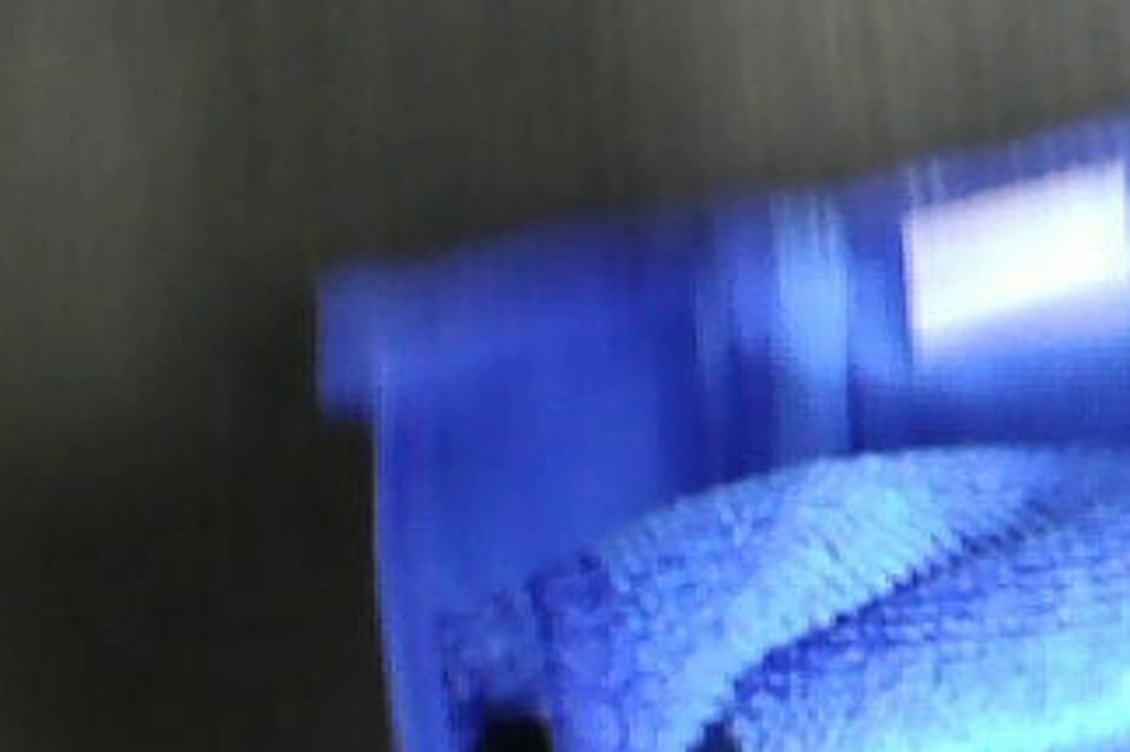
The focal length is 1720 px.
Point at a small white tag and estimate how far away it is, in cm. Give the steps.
Position in the image: (1026, 264)
Edge pixels: (1012, 187), (1027, 343)
Size in pixels = sqrt((1027 - 1012)^2 + (343 - 187)^2) = 157 px
Real size ≈ 1.6 cm
Distance = focal length * real size / size in pixels = 1720 * 1.6 / 157 = 17.5 cm
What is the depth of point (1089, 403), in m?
0.17
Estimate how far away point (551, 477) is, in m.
0.17
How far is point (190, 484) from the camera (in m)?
0.17
